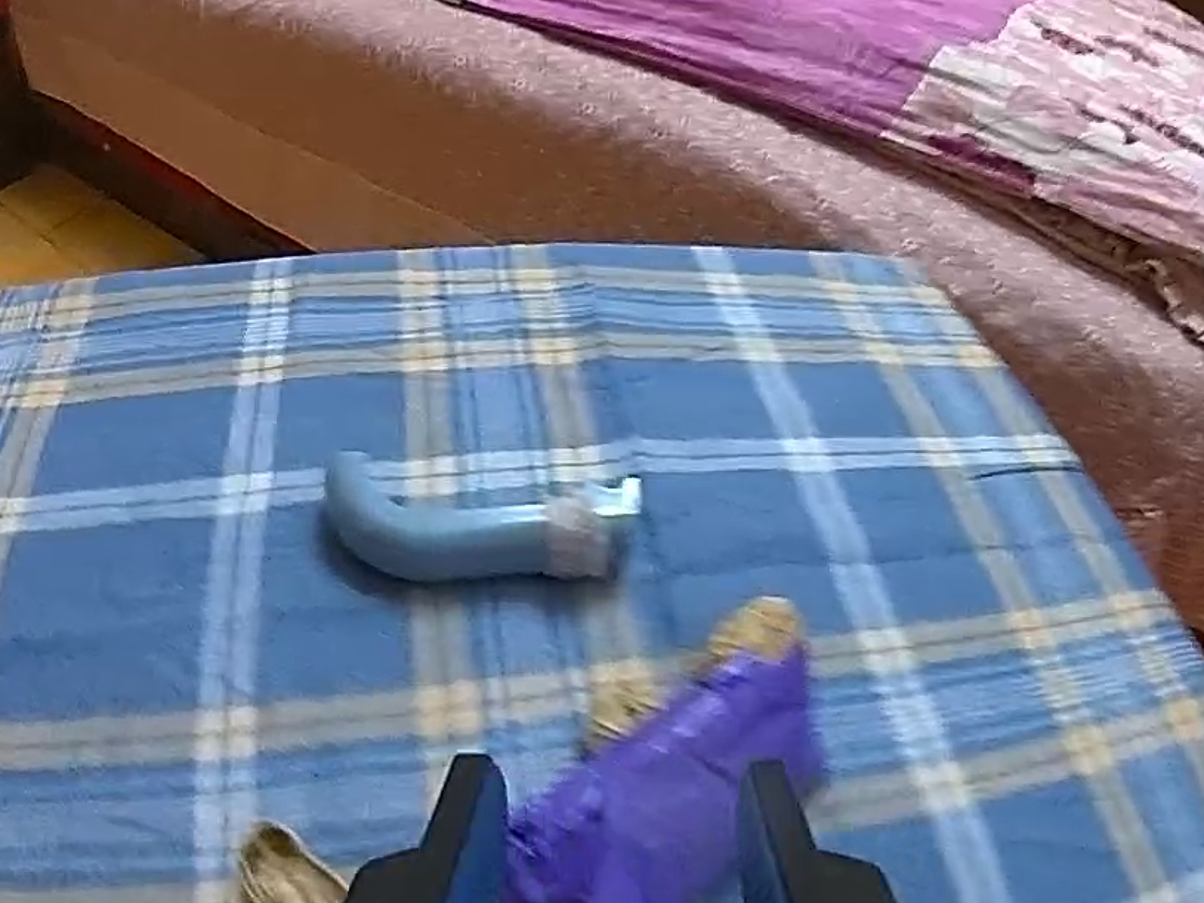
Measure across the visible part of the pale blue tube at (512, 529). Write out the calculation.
True span ≈ 7.0 cm
Endpoints: (323, 513), (628, 539)
Span in the image = √((628 - 323)² + (539 - 513)²) = 306 px
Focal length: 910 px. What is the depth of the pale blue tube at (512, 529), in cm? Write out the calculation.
Depth = focal length · true span / span in the image = 910 · 7.0 / 306 = 20.8 cm
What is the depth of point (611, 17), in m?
0.693
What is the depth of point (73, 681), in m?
0.169
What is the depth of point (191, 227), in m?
1.120
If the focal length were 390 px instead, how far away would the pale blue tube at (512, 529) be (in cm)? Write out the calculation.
Depth = focal length · true span / span in the image = 390 · 7.0 / 306 = 8.9 cm
